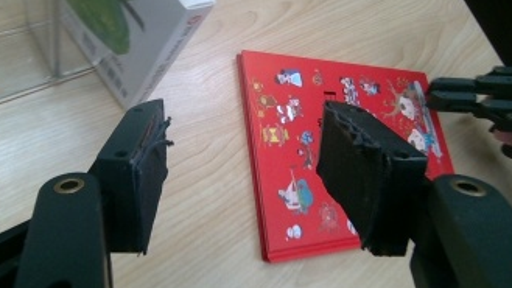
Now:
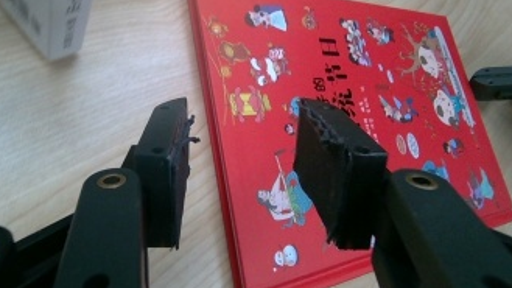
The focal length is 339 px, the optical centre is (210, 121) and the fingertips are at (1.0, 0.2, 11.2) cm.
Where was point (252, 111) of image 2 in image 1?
[277, 139]
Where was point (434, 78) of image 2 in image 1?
[411, 120]
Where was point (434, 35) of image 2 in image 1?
[414, 87]
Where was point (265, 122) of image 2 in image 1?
[284, 147]
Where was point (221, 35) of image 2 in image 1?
[259, 90]
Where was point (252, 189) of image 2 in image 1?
[275, 188]
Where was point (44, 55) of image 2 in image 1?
[124, 106]
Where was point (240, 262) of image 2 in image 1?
[265, 231]
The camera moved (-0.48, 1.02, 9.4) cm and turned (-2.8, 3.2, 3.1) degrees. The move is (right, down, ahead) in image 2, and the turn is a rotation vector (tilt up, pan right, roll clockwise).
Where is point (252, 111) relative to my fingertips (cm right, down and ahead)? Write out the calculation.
Same point in image 1: (277, 139)
Lens distortion: small
Corrected for the turn = (277, 139) rotated by (2.8, -3.2, -3.1) degrees = (258, 119)
Shift in y = 119 - 111 = 8 px, too small to triangulate
Estimated depth ≈ 18.4 cm
Right of the camera = (x - centre x) × depth / focal length = (252 - 210) × 18.4 / 339 = 2.3 cm
Down from the camera = (y - centre y) × depth / focal length = (111 - 121) × 18.4 / 339 = -0.5 cm
Offset = (right, down, depth) - fingertips = (2.3, -0.5, 18.4) - (1.0, 0.2, 11.2) = (1.3, -0.7, 7.2) cm
Between the fingers? no
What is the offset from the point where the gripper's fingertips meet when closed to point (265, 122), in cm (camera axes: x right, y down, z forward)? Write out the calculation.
Same point in image 1: (284, 147)
Lens distortion: small
Corrected for the turn = (284, 147) rotated by (2.8, -3.2, -3.1) degrees = (265, 127)
Shift in y = 127 - 122 = 5 px, too small to triangulate
Estimated depth ≈ 18.5 cm
Right of the camera = (x - centre x) × depth / focal length = (265 - 210) × 18.5 / 339 = 3.0 cm
Down from the camera = (y - centre y) × depth / focal length = (122 - 121) × 18.5 / 339 = 0.1 cm
Offset = (right, down, depth) - fingertips = (3.0, 0.1, 18.5) - (1.0, 0.2, 11.2) = (2.0, -0.1, 7.3) cm
Between the fingers? no
